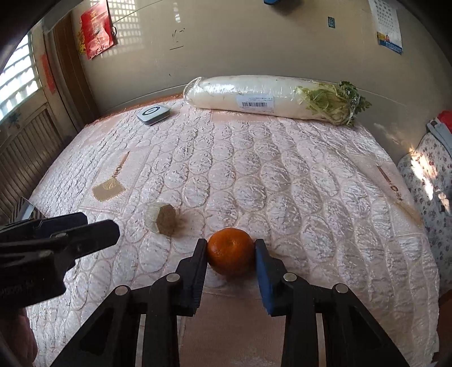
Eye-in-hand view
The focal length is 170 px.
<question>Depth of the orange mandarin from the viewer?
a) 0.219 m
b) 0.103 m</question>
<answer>b</answer>
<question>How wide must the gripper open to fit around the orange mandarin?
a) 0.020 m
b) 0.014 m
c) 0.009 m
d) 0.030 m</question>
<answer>d</answer>
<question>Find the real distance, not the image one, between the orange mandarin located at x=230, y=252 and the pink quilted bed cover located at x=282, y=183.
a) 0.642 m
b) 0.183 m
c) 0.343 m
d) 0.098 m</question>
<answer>d</answer>
